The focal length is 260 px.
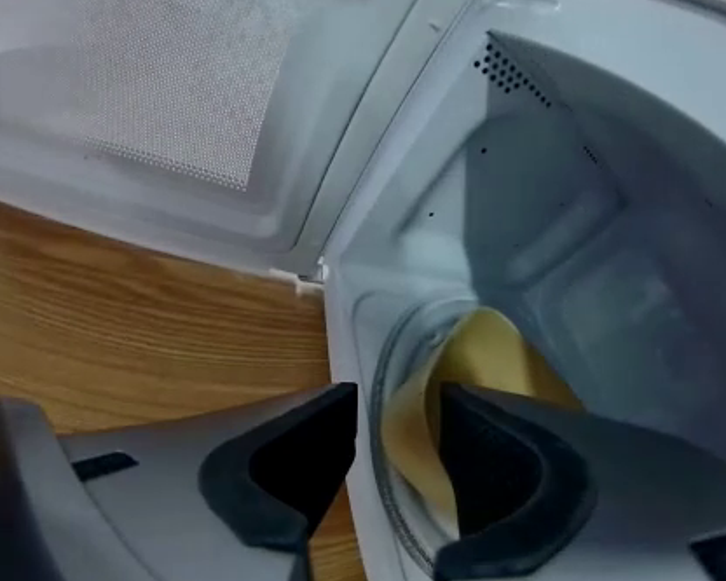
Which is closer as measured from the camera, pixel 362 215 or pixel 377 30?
pixel 377 30

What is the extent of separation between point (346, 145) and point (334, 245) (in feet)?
0.266

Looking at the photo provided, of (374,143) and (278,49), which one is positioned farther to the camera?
(374,143)

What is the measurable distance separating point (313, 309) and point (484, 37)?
0.755 ft

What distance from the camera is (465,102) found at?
10.8cm

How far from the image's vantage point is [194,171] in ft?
0.482

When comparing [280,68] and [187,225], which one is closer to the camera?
[280,68]

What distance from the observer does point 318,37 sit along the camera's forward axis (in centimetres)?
9.0

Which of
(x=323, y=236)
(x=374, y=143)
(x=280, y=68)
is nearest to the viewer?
(x=280, y=68)

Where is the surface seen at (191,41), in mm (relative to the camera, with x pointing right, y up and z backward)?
(-90, 116, -85)

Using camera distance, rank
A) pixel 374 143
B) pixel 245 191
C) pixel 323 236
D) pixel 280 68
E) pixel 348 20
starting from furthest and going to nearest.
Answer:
pixel 323 236 > pixel 245 191 > pixel 374 143 > pixel 280 68 > pixel 348 20

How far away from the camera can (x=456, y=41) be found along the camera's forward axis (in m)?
0.084

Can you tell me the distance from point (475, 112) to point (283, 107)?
0.104m

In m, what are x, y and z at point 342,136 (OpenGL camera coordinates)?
(-0.013, 0.086, -0.134)

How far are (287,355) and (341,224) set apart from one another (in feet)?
0.368

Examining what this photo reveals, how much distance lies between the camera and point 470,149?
0.135 m

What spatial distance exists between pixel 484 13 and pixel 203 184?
0.187 meters

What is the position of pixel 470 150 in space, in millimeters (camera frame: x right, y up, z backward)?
(64, 84, -136)

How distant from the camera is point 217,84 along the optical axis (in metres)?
0.106

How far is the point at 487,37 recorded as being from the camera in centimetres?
7.9

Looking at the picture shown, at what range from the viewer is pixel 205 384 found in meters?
0.174

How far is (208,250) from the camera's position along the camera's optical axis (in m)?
0.195

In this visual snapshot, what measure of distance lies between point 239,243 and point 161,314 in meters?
0.079
